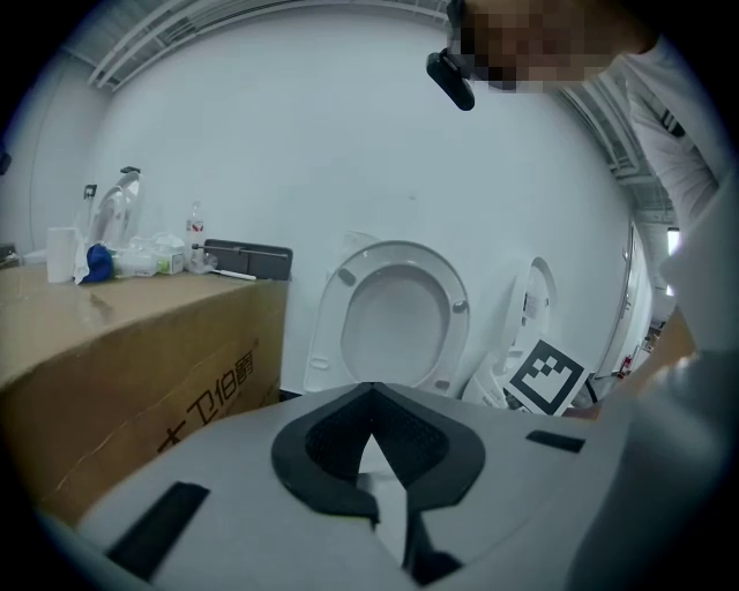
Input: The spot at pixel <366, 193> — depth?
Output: Looks like 594 millimeters.
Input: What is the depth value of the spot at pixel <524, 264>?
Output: Close to 664 millimeters.
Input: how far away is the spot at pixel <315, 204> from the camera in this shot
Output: Looks like 587 millimeters.
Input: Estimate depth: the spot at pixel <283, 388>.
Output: It's 718 millimeters away.
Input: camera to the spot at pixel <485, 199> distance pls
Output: I'd say 625 millimeters.
